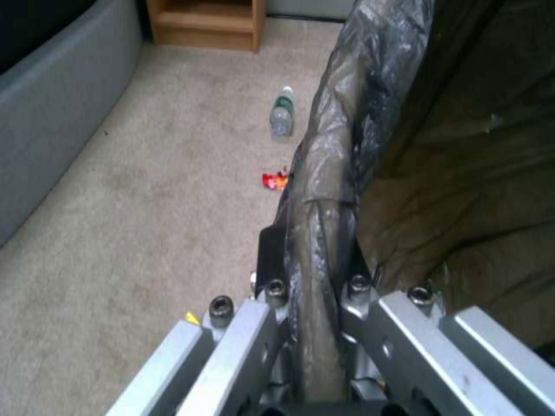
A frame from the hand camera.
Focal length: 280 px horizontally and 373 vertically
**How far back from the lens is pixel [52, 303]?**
about 438 millimetres

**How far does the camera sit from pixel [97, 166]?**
about 616 millimetres

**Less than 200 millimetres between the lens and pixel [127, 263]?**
no

